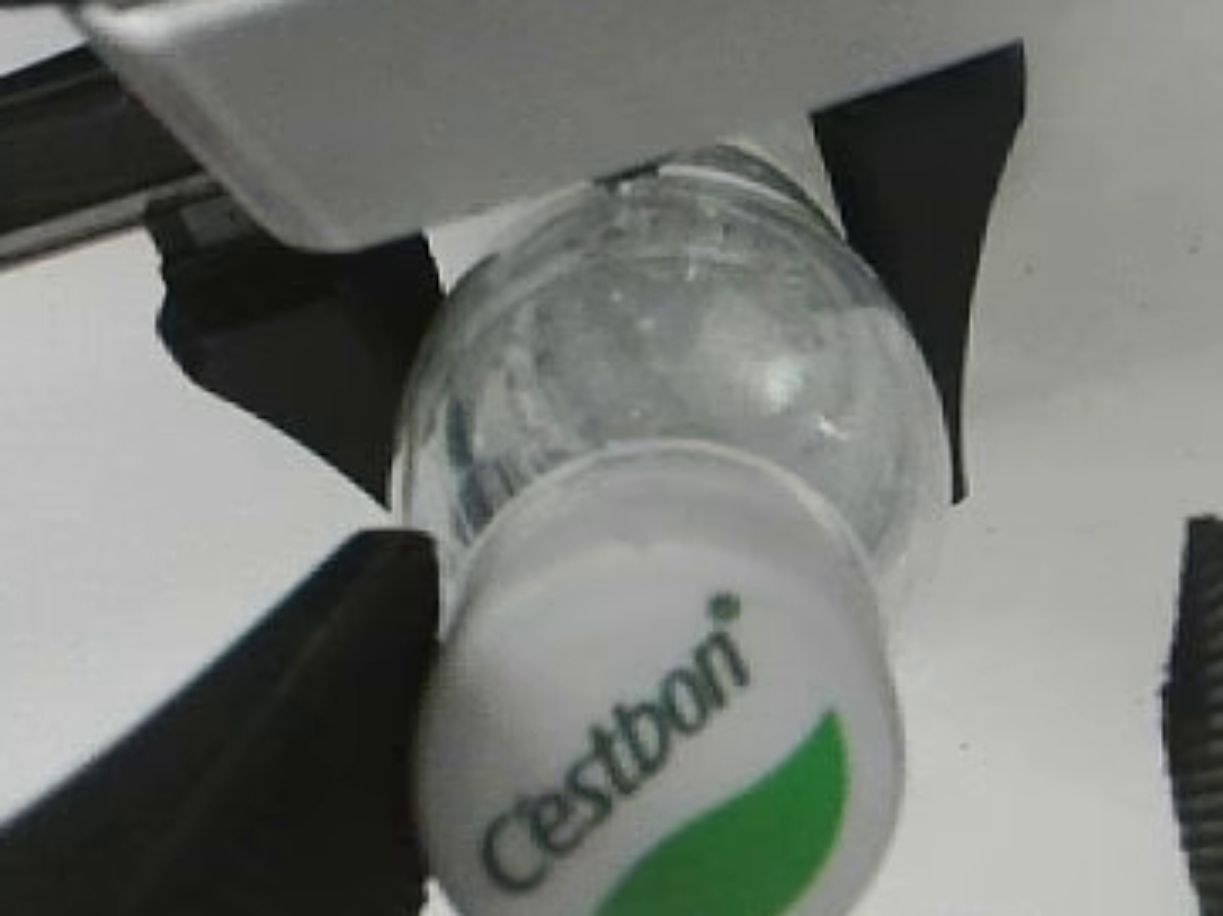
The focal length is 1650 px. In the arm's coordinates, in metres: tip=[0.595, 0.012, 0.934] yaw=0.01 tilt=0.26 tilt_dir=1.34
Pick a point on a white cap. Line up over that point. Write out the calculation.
White cap: at (663, 758)
Where the gripper would land: (818, 649)
Gap right in the image ≈ -0.011 m
Gap up in the image ≈ 0.003 m
Image right, in the arm's axes = (cos(yaw), sin(yaw)) = (cos(0.01), sin(0.01)) = (1.000, 0.010)
Image up, in the arm's axes = (-sin(yaw), cos(yaw)) = (-0.010, 1.000)
Move = gap right × image right + gap up × image up = -0.011 × (1.000, 0.010) + 0.003 × (-0.010, 1.000) = (-0.011, 0.003) m
Target = tip + move = (0.595, 0.012) + (-0.011, 0.003) = (0.584, 0.015) m
Distance to move = √((-0.011)² + 0.003²) = 0.011 m
Lined up before moving (within 0.02 m)? 0.011 < 0.02, so yes
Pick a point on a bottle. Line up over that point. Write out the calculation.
Bottle: at (677, 464)
Where the gripper would land: (818, 649)
Gap right in the image ≈ -0.010 m
Gap up in the image ≈ 0.016 m
Image right, in the arm's axes = (cos(yaw), sin(yaw)) = (cos(0.01), sin(0.01)) = (1.000, 0.010)
Image up, in the arm's axes = (-sin(yaw), cos(yaw)) = (-0.010, 1.000)
Move = gap right × image right + gap up × image up = -0.010 × (1.000, 0.010) + 0.016 × (-0.010, 1.000) = (-0.010, 0.016) m
Target = tip + move = (0.595, 0.012) + (-0.010, 0.016) = (0.585, 0.028) m
Distance to move = √((-0.010)² + 0.016²) = 0.019 m
Lined up before moving (within 0.02 m)? 0.019 < 0.02, so yes
